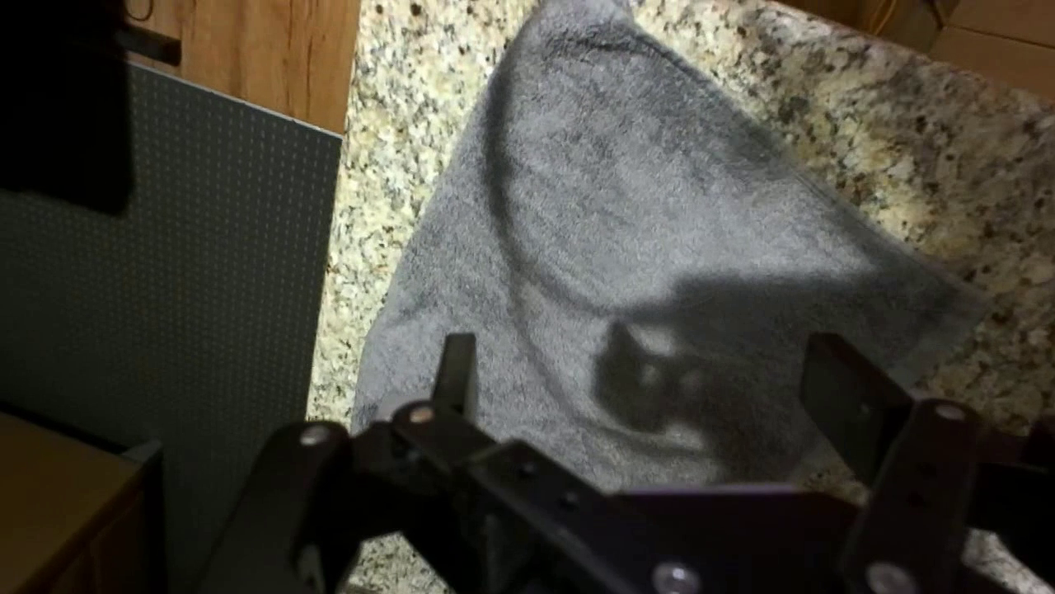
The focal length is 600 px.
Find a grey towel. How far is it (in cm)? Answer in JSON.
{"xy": [639, 254], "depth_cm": 38.8}
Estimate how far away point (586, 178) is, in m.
0.37
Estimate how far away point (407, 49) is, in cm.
36.3
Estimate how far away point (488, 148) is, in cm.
37.5
